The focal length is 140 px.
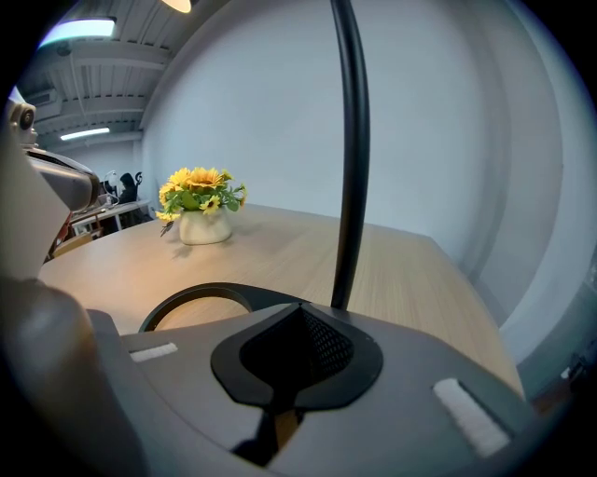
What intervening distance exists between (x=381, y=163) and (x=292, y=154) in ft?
1.17

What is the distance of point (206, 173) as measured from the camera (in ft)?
0.82

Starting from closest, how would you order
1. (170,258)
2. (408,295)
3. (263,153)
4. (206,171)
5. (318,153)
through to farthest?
(408,295) → (170,258) → (206,171) → (318,153) → (263,153)

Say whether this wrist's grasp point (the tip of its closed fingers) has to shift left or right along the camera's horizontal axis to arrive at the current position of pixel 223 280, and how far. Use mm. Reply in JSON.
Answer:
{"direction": "left", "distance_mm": 105}

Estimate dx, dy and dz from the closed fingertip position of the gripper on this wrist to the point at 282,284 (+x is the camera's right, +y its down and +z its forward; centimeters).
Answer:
(-1.9, 1.7, 8.4)

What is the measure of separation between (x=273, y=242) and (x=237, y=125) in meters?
0.75

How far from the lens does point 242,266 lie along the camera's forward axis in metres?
0.22

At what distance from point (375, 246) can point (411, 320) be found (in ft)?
0.70

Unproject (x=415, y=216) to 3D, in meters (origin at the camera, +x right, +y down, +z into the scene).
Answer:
(0.418, -0.066, 0.426)

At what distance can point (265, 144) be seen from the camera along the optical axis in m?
0.59

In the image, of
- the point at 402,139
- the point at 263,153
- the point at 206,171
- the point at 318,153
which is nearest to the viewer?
the point at 206,171

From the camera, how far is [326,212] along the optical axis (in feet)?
1.86

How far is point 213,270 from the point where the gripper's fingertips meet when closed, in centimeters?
16.4

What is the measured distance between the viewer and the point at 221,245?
0.28 m

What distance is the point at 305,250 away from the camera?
0.29 meters

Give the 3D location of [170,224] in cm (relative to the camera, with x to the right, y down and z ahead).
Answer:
(-22.3, -1.8, 19.0)

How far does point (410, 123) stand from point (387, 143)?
0.12 m

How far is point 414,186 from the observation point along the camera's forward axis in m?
0.40

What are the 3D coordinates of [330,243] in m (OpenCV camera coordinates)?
(0.070, 0.021, 0.323)

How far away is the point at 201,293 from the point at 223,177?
22.4 cm

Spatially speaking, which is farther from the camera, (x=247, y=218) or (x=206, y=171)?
(x=247, y=218)

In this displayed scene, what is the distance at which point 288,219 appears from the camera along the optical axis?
1.587ft

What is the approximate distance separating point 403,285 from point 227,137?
3.295 ft

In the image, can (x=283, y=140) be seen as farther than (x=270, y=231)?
Yes

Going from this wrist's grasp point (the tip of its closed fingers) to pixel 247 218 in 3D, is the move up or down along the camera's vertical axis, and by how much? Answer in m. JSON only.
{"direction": "up", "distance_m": 0.110}

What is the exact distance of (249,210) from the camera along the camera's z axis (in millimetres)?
579

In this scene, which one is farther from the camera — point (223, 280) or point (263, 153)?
point (263, 153)
